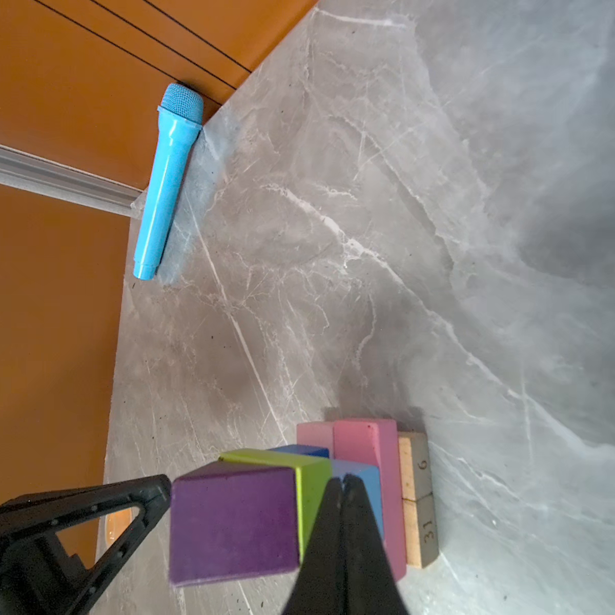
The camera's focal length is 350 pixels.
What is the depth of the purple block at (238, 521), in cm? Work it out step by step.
Actual span ~ 4.2 cm
Edges: (170, 525), (297, 519)
Span in the image = sqrt((297 - 170)**2 + (525 - 519)**2) = 127 px
Depth = focal length * actual span / span in the image = 350 * 4.2 / 127 = 11.6 cm
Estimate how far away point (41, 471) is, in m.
0.533
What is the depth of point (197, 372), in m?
0.357
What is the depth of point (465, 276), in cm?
16.3
